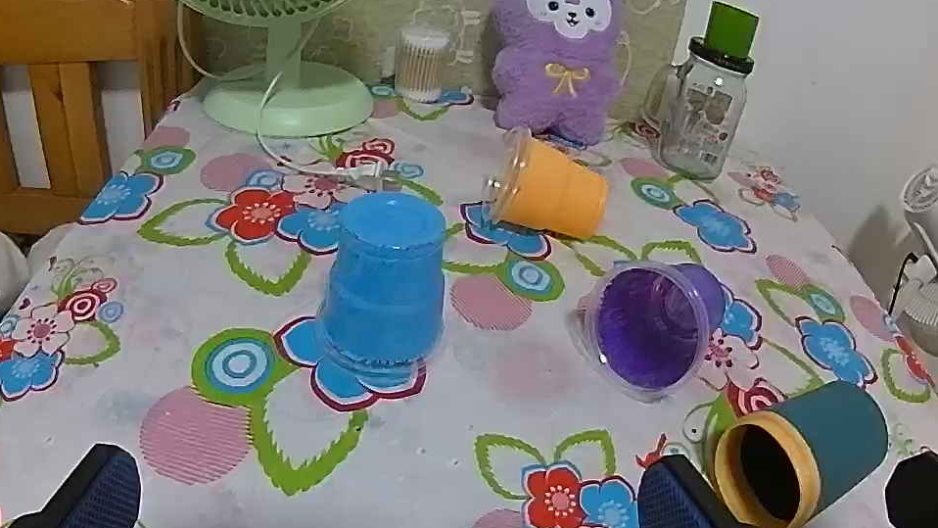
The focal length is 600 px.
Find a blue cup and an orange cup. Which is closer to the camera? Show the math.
Blue cup: pixel (385, 287), depth: about 29.5 cm
Orange cup: pixel (548, 187), depth: about 41.3 cm
Depths: 29.5 < 41.3
Closer to the camera: blue cup
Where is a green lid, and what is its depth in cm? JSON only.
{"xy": [731, 28], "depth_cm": 48.5}
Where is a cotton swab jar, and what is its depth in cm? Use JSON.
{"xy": [424, 65], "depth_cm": 62.2}
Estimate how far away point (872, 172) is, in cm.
69.4
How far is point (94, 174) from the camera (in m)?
0.727
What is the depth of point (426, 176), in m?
0.505
